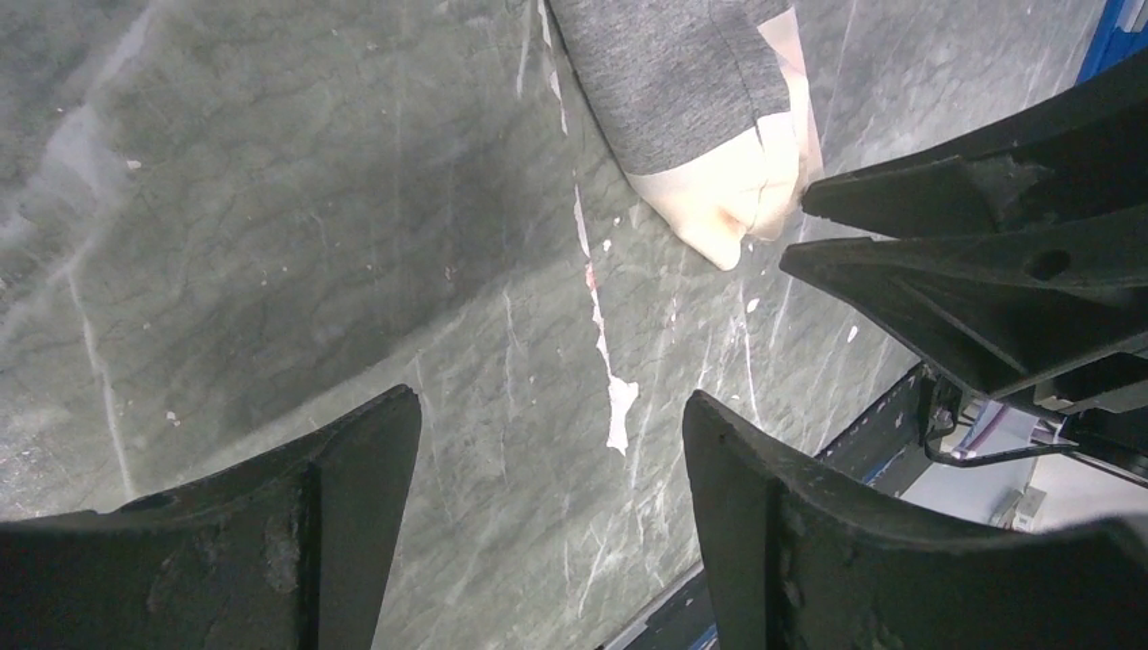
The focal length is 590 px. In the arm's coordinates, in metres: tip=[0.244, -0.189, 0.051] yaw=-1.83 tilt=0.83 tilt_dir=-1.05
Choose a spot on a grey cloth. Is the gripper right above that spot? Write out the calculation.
Grey cloth: pixel (676, 60)
Spot straight below the gripper: (469, 347)
Error right in the image ≈ 0.065 m
Error up in the image ≈ 0.084 m
Image right, in the arm's axes = (cos(yaw), sin(yaw)) = (cos(-1.83), sin(-1.83)) = (-0.256, -0.967)
Image up, in the arm's axes = (-sin(yaw), cos(yaw)) = (0.967, -0.256)
Move = error right * image right + error up * image up = 0.065 * (-0.256, -0.967) + 0.084 * (0.967, -0.256) = (0.065, -0.084) m
Goal = tip + move = (0.244, -0.189) + (0.065, -0.084) = (0.309, -0.273) m
Distance to move = sqrt(0.065^2 + (-0.084)^2) = 0.106 m
Lined up (within 0.02 m)? 0.106 >= 0.02, so no
